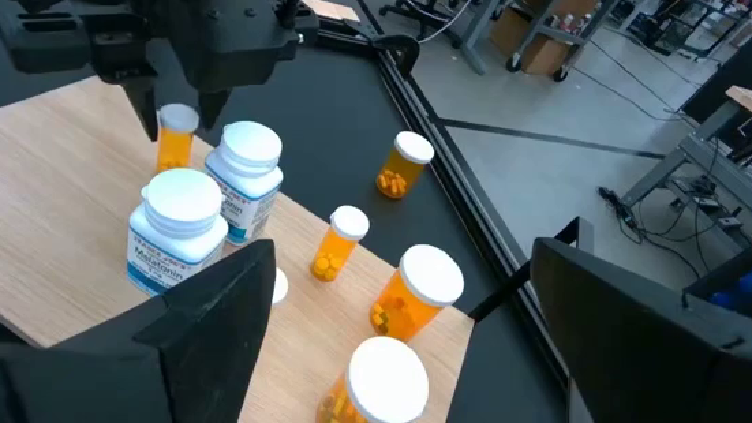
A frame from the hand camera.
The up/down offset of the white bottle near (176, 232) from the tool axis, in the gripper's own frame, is 5.4 cm down.
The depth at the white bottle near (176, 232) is 23.6 cm.
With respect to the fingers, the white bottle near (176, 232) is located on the left.
